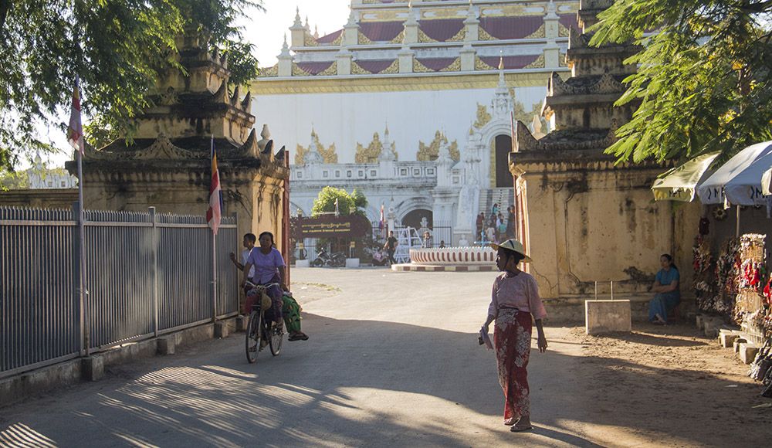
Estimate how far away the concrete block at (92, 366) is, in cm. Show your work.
Edges: (92, 355), (92, 381)
Physical span ≈ 26.5 cm
Span in pixels = 381 - 355 = 26 px
Focal length ≈ 910 px
Depth = focal length * physical span / span in pixels = 910 * 26.5 / 26 = 927.5 cm
